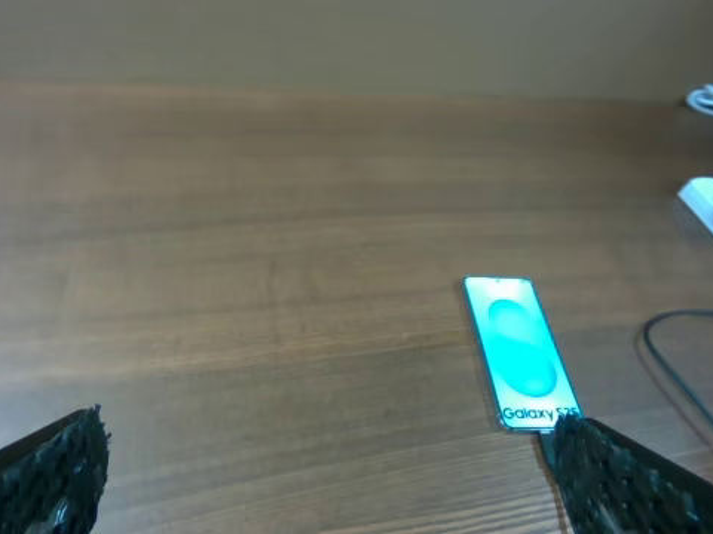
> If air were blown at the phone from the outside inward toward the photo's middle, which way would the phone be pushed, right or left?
Left
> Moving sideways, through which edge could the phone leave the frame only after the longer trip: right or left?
Left
